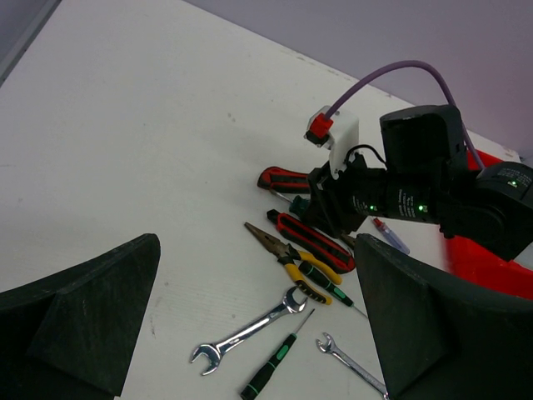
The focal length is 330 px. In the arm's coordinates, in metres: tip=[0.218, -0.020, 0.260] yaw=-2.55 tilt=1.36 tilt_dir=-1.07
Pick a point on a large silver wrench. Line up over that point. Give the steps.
Large silver wrench: at (246, 336)
Spot straight below the gripper: (175, 315)
Offset right in the picture: about 0.087 m
Offset up in the picture: about -0.021 m
Picture right, in the arm's axes = (cos(yaw), sin(yaw)) = (cos(-2.55), sin(-2.55)) = (-0.830, -0.558)
Picture up, in the arm's axes = (-sin(yaw), cos(yaw)) = (0.558, -0.830)
Move = offset right * picture right + offset up * picture up = 0.087 * (-0.830, -0.558) + (-0.021) * (0.558, -0.830) = (-0.084, -0.031) m
Target = tip + move = (0.218, -0.020) + (-0.084, -0.031) = (0.134, -0.051) m
Length of the move = sqrt((-0.084)^2 + (-0.031)^2) = 0.090 m
Lined up to begin with (within 0.02 m)? 0.090 >= 0.02, so no
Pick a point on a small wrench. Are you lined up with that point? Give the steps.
Small wrench: at (350, 362)
Spot straight below the gripper: (175, 315)
Offset right in the picture: about 0.237 m
Offset up in the picture: about -0.051 m
Picture right, in the arm's axes = (cos(yaw), sin(yaw)) = (cos(-2.55), sin(-2.55)) = (-0.830, -0.558)
Picture up, in the arm's axes = (-sin(yaw), cos(yaw)) = (0.558, -0.830)
Move = offset right * picture right + offset up * picture up = 0.237 * (-0.830, -0.558) + (-0.051) * (0.558, -0.830) = (-0.225, -0.090) m
Target = tip + move = (0.218, -0.020) + (-0.225, -0.090) = (-0.007, -0.110) m
Length of the move = sqrt((-0.225)^2 + (-0.090)^2) = 0.242 m
Lined up (within 0.02 m)? 0.242 >= 0.02, so no
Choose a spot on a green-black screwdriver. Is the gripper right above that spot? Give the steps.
Green-black screwdriver: at (271, 370)
Spot straight below the gripper: (175, 315)
Offset right in the picture: about 0.117 m
Offset up in the picture: about -0.058 m
Picture right, in the arm's axes = (cos(yaw), sin(yaw)) = (cos(-2.55), sin(-2.55)) = (-0.830, -0.558)
Picture up, in the arm's axes = (-sin(yaw), cos(yaw)) = (0.558, -0.830)
Move = offset right * picture right + offset up * picture up = 0.117 * (-0.830, -0.558) + (-0.058) * (0.558, -0.830) = (-0.129, -0.017) m
Target = tip + move = (0.218, -0.020) + (-0.129, -0.017) = (0.089, -0.037) m
Length of the move = sqrt((-0.129)^2 + (-0.017)^2) = 0.130 m
Lined up (within 0.02 m)? 0.130 >= 0.02, so no
